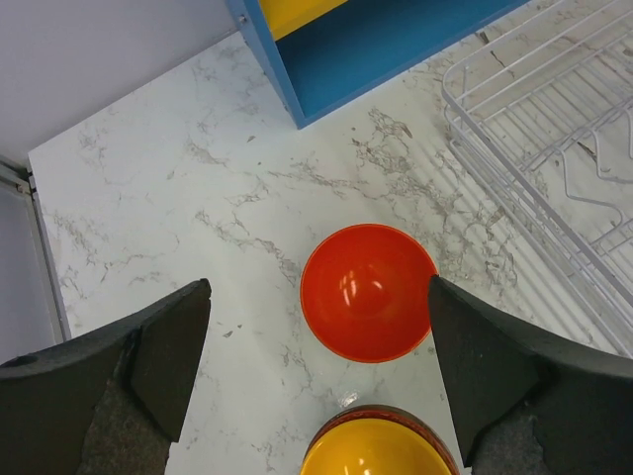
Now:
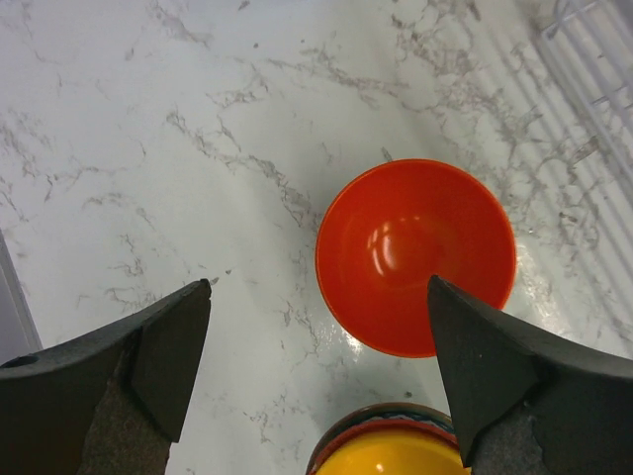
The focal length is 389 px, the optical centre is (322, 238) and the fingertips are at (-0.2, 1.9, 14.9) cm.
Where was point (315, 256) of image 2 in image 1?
[300, 297]
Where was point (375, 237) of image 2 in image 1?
[344, 281]
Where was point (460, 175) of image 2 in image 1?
[396, 233]
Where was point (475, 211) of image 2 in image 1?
[411, 257]
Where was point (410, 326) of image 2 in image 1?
[375, 343]
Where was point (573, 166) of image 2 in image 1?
[489, 228]
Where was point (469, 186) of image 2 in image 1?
[403, 240]
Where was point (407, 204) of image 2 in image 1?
[364, 256]
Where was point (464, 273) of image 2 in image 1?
[409, 305]
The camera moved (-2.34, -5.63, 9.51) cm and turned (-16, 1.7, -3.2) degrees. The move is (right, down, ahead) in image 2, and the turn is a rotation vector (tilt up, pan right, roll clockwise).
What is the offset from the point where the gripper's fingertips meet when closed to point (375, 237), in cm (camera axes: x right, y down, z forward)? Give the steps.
In image 1: (344, 281)
Lens distortion: small
Without the rotation = (344, 281) rotated by (16, -1.7, 3.2) degrees = (333, 172)
Shift in y = 172 - 237 = -65 px
Pixels from centre = 172 - 238 = -66 px
Depth = (focal length × move down - pixels from centre × move ahead) / shift = (389 × (-5.63) - (-66) × 9.51) / (-65) = (-2190.07 - (-627.66)) / (-65) = -1562.41 / (-65) = 24.0 cm
Right of the camera = (x - centre x) × depth / focal length = (375 - 322) × 24.0 / 389 = 3.3 cm
Down from the camera = (y - centre y) × depth / focal length = (237 - 238) × 24.0 / 389 = -0.1 cm
From the fingertips = (right, down, depth) - fingertips = (3.3, -0.1, 24.0) - (-0.2, 1.9, 14.9) = (3.5, -2.0, 9.1) cm
Between the fingers? no
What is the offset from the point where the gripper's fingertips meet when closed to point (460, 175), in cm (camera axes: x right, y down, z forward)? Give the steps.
In image 1: (396, 233)
Lens distortion: small
Without the rotation = (396, 233) rotated by (16, -1.7, 3.2) degrees = (390, 125)
Shift in x = 390 - 460 = -70 px
Pixels from centre = 390 - 322 = 68 px
Depth = (focal length × move right - pixels from centre × move ahead) / shift = (389 × (-2.34) - 68 × 9.51) / (-70) = (-910.26 - 646.68) / (-70) = -1556.94 / (-70) = 22.2 cm
Right of the camera = (x - centre x) × depth / focal length = (460 - 322) × 22.2 / 389 = 7.9 cm
Down from the camera = (y - centre y) × depth / focal length = (175 - 238) × 22.2 / 389 = -3.6 cm
From the fingertips = (right, down, depth) - fingertips = (7.9, -3.6, 22.2) - (-0.2, 1.9, 14.9) = (8.1, -5.5, 7.3) cm
Between the fingers? no
